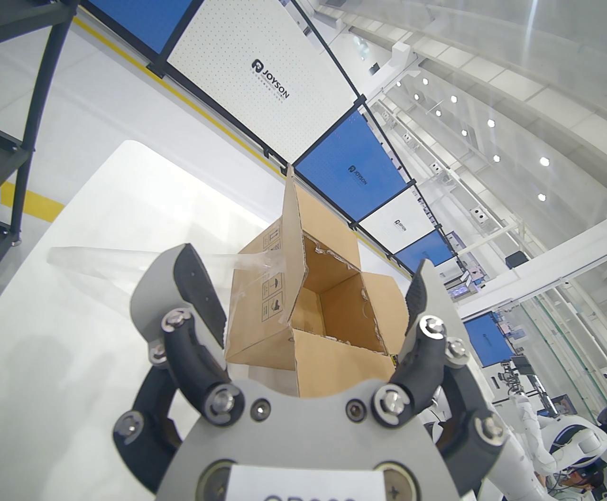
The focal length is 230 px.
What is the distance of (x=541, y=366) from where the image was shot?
439.3 centimetres

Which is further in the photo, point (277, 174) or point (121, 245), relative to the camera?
point (277, 174)

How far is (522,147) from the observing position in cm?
452.0

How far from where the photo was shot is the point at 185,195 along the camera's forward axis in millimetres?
520

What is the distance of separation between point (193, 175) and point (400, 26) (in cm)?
690.6

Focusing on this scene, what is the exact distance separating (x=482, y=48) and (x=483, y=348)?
20.699 feet

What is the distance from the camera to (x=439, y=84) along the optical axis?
5.458 meters

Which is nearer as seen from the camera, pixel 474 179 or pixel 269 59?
pixel 269 59

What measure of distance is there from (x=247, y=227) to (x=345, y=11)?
26.664 feet

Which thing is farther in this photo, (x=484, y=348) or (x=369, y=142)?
(x=484, y=348)

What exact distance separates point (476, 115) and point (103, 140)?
22.841 feet

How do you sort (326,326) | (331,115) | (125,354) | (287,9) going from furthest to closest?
(331,115) → (287,9) → (326,326) → (125,354)

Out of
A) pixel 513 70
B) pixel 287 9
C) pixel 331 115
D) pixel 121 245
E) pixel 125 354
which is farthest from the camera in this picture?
pixel 513 70

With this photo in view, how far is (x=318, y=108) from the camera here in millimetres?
2310

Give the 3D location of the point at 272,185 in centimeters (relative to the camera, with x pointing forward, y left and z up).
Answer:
(235.2, 35.1, 68.1)

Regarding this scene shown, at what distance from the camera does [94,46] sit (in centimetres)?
145.2

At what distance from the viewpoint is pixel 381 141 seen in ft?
8.858

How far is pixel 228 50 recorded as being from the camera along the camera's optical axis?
1.830 m

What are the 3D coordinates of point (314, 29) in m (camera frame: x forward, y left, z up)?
(1.769, -0.056, 1.832)

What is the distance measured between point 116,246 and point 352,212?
10.993 ft

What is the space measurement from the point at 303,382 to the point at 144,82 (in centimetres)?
242.0

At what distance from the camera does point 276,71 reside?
6.592ft

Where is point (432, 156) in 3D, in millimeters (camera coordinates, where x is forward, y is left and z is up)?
(5871, -3313, 2501)
